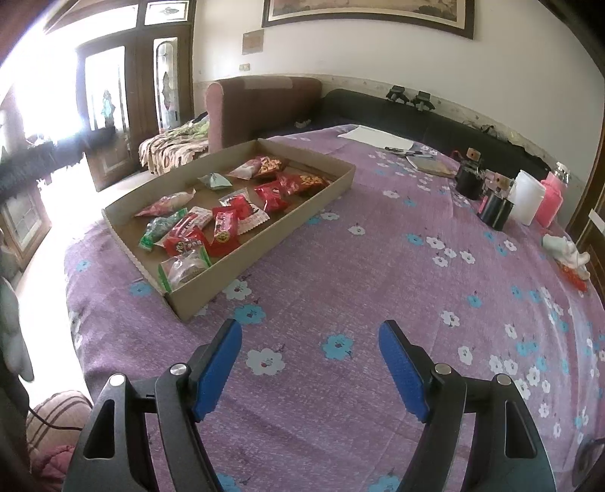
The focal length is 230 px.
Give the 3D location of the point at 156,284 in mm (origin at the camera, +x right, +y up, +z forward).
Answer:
(-104, -16, 135)

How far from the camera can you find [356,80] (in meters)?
1.402

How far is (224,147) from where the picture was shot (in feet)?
4.081

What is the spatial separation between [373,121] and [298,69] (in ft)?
3.184

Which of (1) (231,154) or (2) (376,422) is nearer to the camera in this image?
(2) (376,422)

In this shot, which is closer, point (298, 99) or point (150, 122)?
point (298, 99)

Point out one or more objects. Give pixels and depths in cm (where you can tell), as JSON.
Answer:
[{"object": "cardboard tray", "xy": [212, 282], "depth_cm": 16.6}, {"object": "snacks", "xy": [223, 224], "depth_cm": 21.6}, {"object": "flowered counter", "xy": [378, 264], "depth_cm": 22.4}, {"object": "white jar", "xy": [527, 201]}]

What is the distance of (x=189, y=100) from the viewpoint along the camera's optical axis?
2319 mm

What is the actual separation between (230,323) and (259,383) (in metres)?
0.062

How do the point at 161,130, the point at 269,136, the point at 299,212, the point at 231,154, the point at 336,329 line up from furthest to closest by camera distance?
the point at 161,130 > the point at 269,136 > the point at 231,154 > the point at 299,212 > the point at 336,329

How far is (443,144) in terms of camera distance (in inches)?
45.17

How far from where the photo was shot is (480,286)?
0.212 meters

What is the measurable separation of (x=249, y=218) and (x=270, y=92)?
4.722 feet

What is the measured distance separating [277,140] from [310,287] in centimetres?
40.2

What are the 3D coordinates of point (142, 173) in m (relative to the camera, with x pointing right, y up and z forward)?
(-1.921, 1.007, 2.066)

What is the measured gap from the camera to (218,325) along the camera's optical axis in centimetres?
16.2

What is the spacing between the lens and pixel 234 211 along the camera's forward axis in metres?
0.234

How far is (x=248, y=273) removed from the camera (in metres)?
0.203
